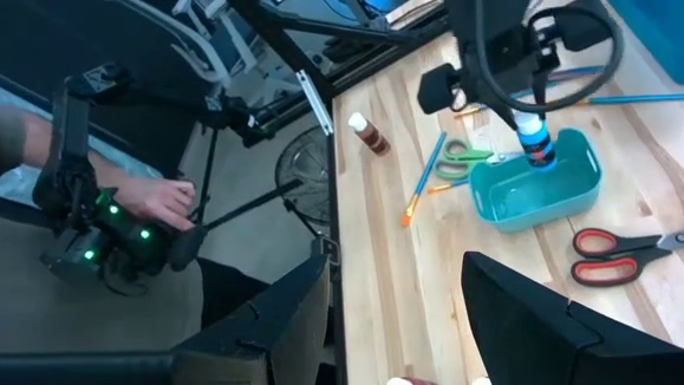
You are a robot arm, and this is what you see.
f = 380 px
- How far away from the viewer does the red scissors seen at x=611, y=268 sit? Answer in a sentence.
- The camera is 44.6cm from the red scissors seen at x=611, y=268.
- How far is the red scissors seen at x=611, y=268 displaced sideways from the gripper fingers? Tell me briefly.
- Around 27.6cm right.
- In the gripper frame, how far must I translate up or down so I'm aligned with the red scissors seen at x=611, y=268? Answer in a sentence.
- The TCP, moving up or down in the gripper's frame to center on the red scissors seen at x=611, y=268, needs to go 16.9cm down.
